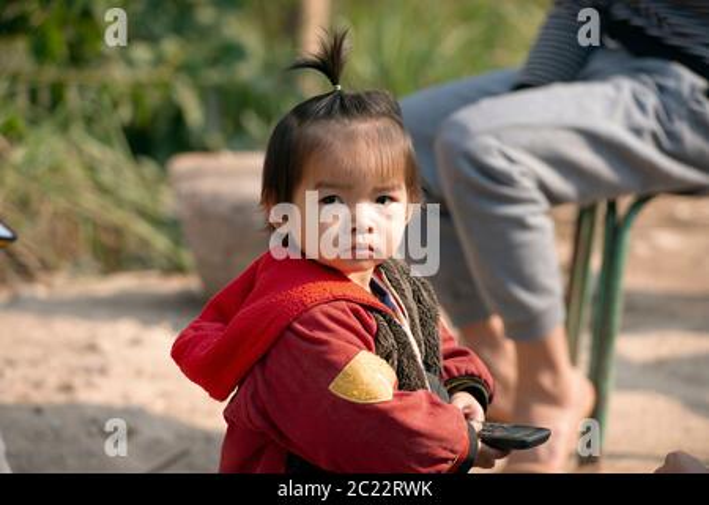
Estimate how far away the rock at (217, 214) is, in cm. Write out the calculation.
Endpoints: (211, 153), (211, 295)
Physical size ≈ 21.2 cm
Size in the image = 295 − 153 = 142 px
Focal length ≈ 4050 px
Depth = focal length × physical size ÷ size in the image = 4050 × 21.2 ÷ 142 = 604.6 cm
